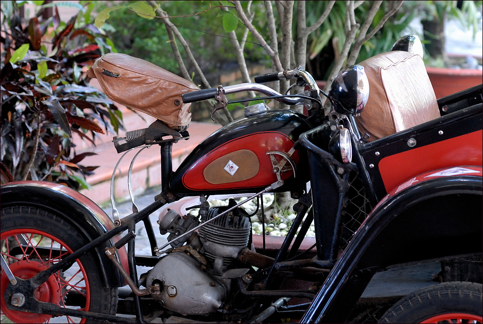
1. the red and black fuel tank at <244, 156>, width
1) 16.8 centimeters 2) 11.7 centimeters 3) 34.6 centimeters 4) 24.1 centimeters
4
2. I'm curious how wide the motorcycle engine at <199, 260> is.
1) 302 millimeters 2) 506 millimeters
1
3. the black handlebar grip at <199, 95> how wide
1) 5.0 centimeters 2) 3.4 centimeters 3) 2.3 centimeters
2
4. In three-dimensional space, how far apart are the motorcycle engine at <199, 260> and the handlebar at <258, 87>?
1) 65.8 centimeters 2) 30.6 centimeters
1
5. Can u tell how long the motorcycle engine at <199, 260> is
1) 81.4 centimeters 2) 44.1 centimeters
2
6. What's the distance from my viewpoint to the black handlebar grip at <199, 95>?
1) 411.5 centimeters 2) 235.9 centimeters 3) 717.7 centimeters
2
